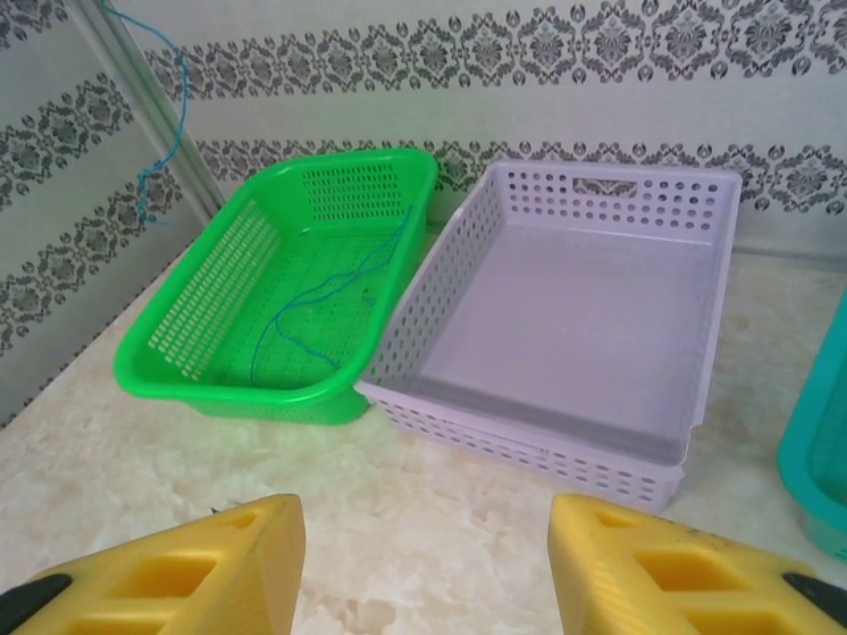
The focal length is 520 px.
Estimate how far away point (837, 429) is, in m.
0.36
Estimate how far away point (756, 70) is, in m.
0.43
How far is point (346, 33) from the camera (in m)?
0.56
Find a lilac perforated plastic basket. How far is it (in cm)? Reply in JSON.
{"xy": [548, 344], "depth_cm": 50.1}
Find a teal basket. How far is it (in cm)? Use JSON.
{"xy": [813, 449], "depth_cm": 29.3}
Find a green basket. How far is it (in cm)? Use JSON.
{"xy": [301, 225], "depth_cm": 72.1}
